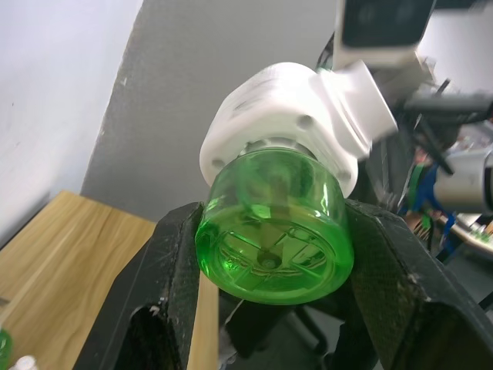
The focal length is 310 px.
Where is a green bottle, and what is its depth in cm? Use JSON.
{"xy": [273, 240], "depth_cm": 8.3}
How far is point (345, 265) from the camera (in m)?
0.081
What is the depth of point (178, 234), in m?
0.074
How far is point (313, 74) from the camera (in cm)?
12.0
